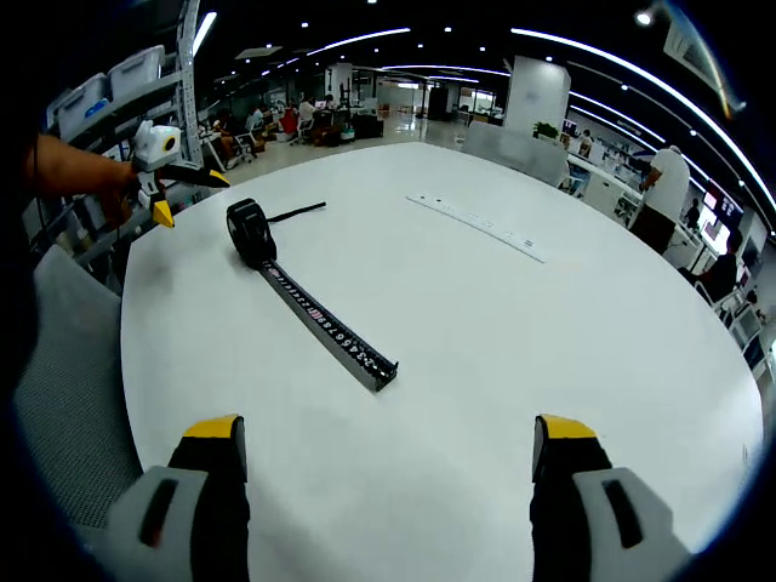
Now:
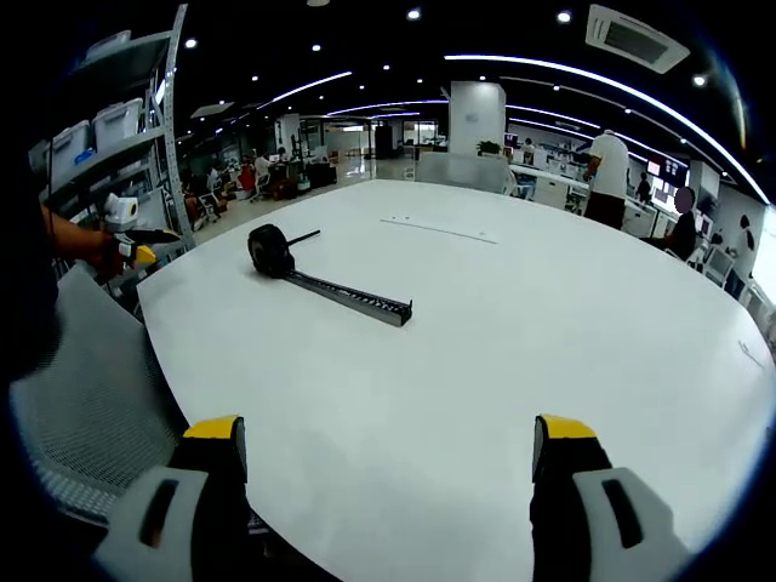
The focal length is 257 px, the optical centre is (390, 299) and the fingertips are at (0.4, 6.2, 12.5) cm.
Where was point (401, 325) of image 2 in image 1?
[379, 385]
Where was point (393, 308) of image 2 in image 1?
[372, 363]
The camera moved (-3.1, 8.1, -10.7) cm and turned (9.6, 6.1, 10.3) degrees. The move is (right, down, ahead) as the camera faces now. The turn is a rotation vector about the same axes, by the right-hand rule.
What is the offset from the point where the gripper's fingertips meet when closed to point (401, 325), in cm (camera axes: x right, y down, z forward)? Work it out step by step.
Match in image 1: (379, 385)
Lens distortion: small
Corrected for the turn = (379, 385) rotated by (-9.6, -6.1, -10.3) degrees = (371, 440)
Disparity in y = 440 - 325 = 115 px
Pixels from centre = 440 - 299 = 141 px
Depth = (focal length * move down - pixels from centre * move ahead) / disparity = (257 * 8.1 - 141 * (-10.7)) / 115 = (2081.7 - (-1508.7)) / 115 = 3590.4 / 115 = 31.2 cm
Right of the camera = (x - centre x) * depth / focal length = (401 - 390) * 31.2 / 257 = 1.3 cm
Down from the camera = (y - centre y) * depth / focal length = (325 - 299) * 31.2 / 257 = 3.2 cm
From the fingertips = (right, down, depth) - fingertips = (1.3, 3.2, 31.2) - (0.4, 6.2, 12.5) = (0.9, -3.0, 18.7) cm
Between the fingers? no
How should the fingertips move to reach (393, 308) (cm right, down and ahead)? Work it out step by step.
Match in image 1: (372, 363)
Lens distortion: small
Corrected for the turn = (372, 363) rotated by (-9.6, -6.1, -10.3) degrees = (359, 417)
Disparity in y = 417 - 308 = 109 px
Pixels from centre = 417 - 299 = 118 px
Depth = (focal length * move down - pixels from centre * move ahead) / disparity = (257 * 8.1 - 118 * (-10.7)) / 109 = (2081.7 - (-1262.6)) / 109 = 3344.3 / 109 = 30.7 cm
Right of the camera = (x - centre x) * depth / focal length = (393 - 390) * 30.7 / 257 = 0.4 cm
Down from the camera = (y - centre y) * depth / focal length = (308 - 299) * 30.7 / 257 = 1.1 cm
From the fingertips = (right, down, depth) - fingertips = (0.4, 1.1, 30.7) - (0.4, 6.2, 12.5) = (0.0, -5.1, 18.2) cm
Between the fingers? no
